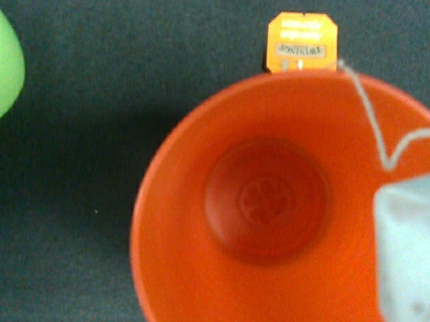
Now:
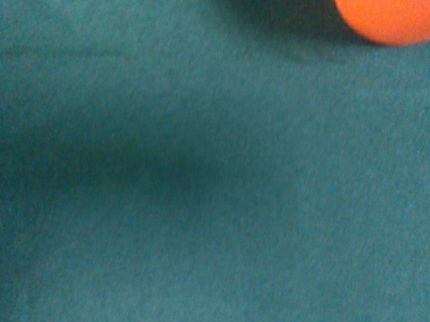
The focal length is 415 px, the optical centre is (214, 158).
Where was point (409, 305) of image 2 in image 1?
out of view
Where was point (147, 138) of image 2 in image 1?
out of view
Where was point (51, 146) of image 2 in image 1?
out of view
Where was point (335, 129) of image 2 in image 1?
out of view
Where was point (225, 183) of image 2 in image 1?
out of view
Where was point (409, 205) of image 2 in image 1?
out of view
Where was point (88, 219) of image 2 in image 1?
out of view
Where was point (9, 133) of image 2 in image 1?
out of view
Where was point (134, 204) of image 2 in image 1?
out of view
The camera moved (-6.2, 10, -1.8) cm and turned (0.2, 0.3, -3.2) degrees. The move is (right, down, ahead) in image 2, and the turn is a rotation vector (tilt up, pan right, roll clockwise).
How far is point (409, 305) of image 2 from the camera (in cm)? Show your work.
Same point in image 1: out of view, so can't triangulate
Estimated depth ≈ 19.4 cm
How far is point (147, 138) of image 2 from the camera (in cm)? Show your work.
Same point in image 1: out of view, so can't triangulate
Estimated depth ≈ 19.5 cm
